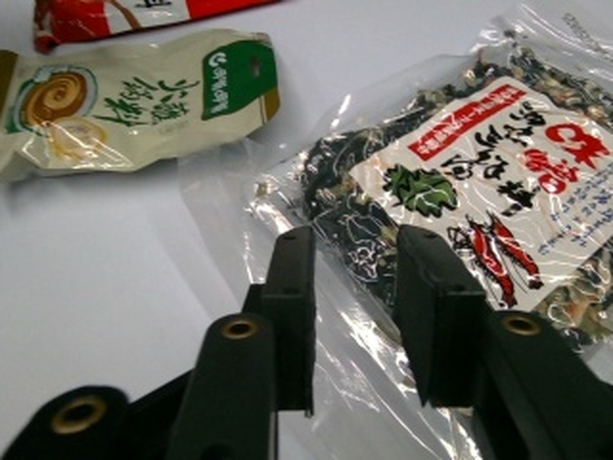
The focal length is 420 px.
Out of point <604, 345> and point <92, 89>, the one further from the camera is point <92, 89>.
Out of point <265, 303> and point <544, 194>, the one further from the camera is point <544, 194>.
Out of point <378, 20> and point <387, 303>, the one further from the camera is point <378, 20>.
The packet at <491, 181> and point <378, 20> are 0.168 m apart.
